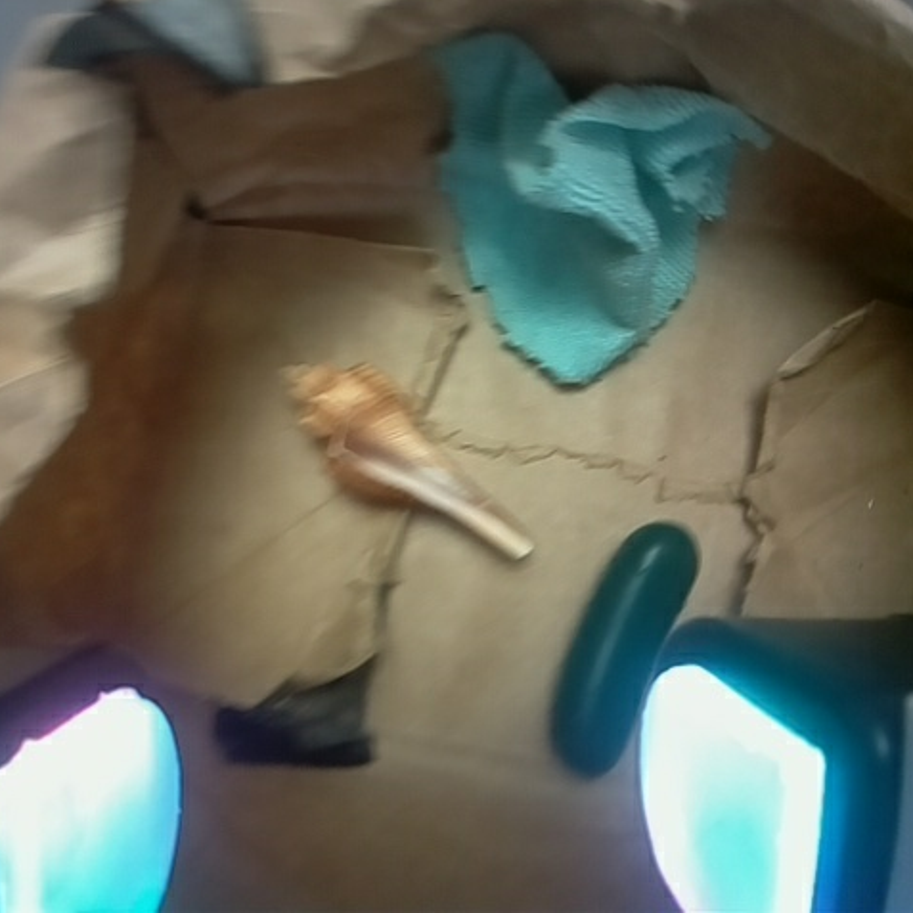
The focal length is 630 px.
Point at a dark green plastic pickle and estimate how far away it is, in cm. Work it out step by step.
Position in the image: (621, 645)
Edge pixels: (567, 768), (668, 524)
Span in the image = √((668 - 567)² + (768 - 524)²) = 264 px
Physical span ≈ 7.5 cm
Distance from the camera = focal length · physical span / span in the image = 630 · 7.5 / 264 = 17.9 cm
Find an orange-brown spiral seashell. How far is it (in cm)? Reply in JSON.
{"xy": [389, 454], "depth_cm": 18.0}
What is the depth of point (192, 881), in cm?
19.3
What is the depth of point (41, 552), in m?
0.189
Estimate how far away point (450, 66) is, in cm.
16.5
